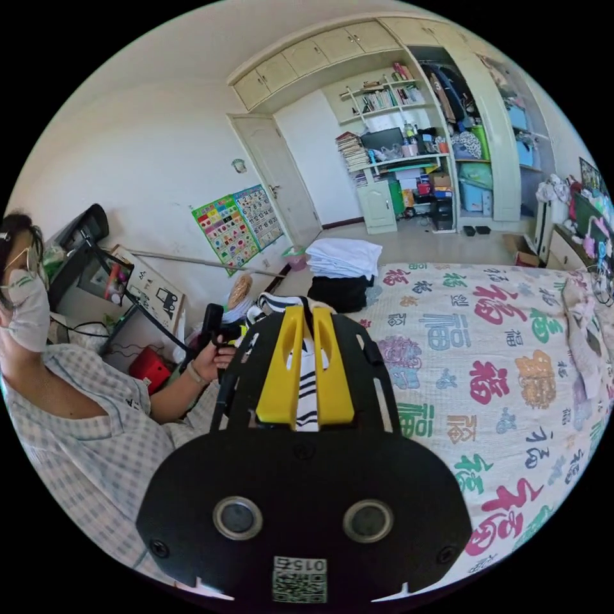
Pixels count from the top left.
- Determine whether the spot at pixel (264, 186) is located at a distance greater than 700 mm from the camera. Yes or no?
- yes
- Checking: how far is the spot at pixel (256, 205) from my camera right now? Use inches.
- 63.9 in
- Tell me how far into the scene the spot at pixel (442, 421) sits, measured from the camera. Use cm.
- 27.6 cm
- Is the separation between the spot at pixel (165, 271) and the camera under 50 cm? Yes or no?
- no
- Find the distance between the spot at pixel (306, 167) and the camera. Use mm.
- 2077 mm
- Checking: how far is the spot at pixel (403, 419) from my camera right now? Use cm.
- 31.9 cm
